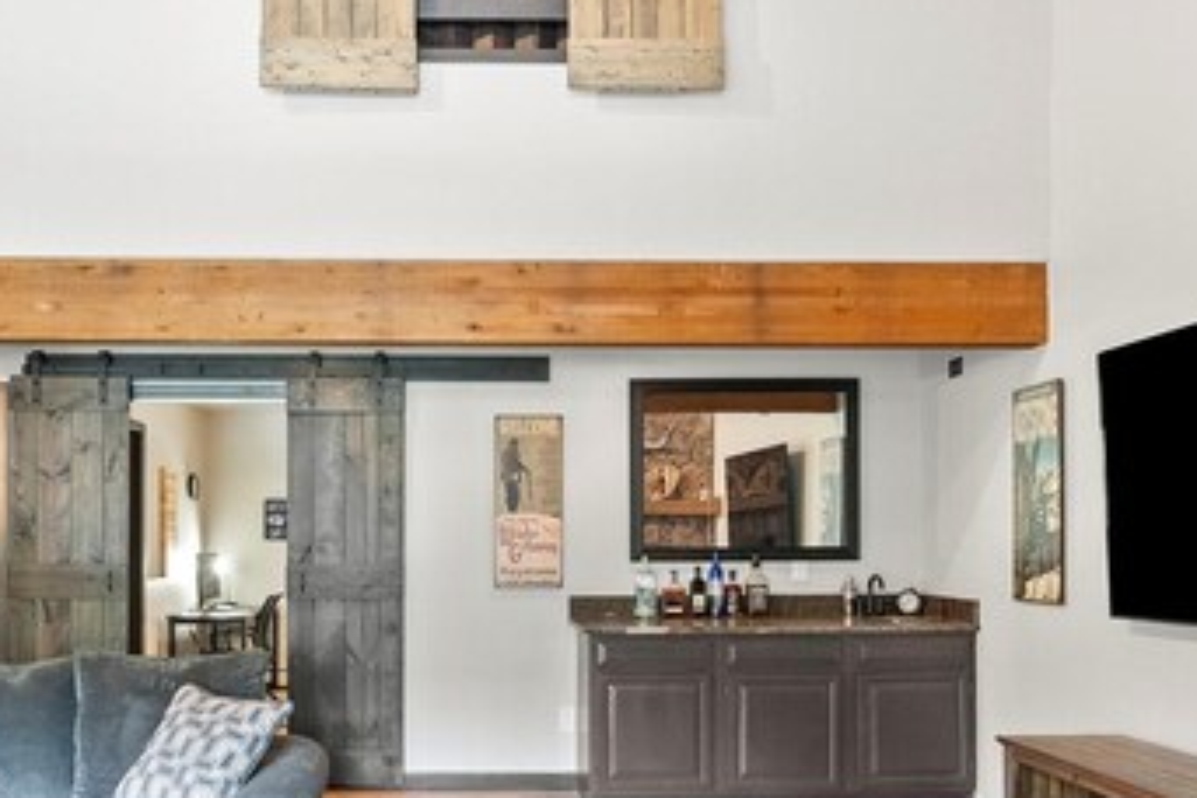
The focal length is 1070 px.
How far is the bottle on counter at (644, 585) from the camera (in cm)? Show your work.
Edge pixels: (645, 556), (646, 622)
True span ≈ 32.6 cm
Span in the image = √((646 - 645)² + (622 - 556)²) = 66 px
Depth = focal length × true span / span in the image = 1070 × 32.6 / 66 = 528.5 cm
